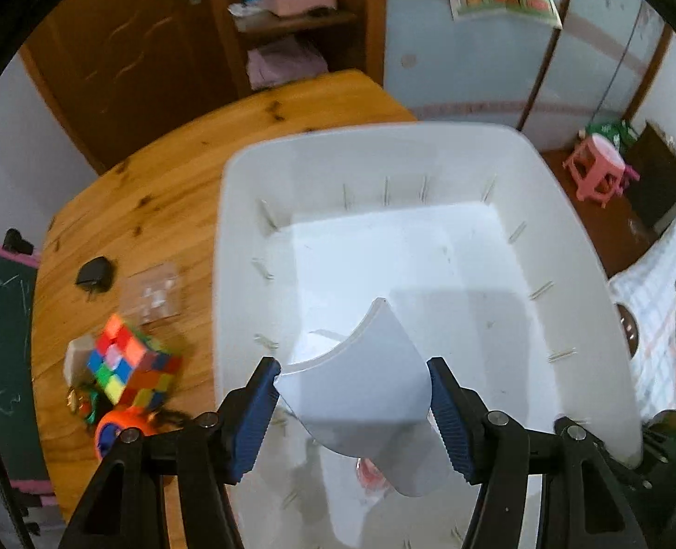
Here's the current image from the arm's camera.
Between the colour cube located at (127, 365) and the open white bin located at (396, 151), which is nearer the lens? Tell me briefly.

The colour cube, it seems.

Can you tell how far the wooden table located at (164, 203) is from the camera? Tell me briefly.

Estimated at 30cm.

What's the z-distance of the surface at (277, 429) from the camera? Tell me briefly.

Somewhere near 18cm.

How far is the surface at (576, 207) away from the open white bin located at (396, 151)? Tell me briefly.

149cm

what's the real distance the colour cube located at (127, 365) to the wooden table located at (164, 203)
Answer in a sentence.

They're about 22cm apart.

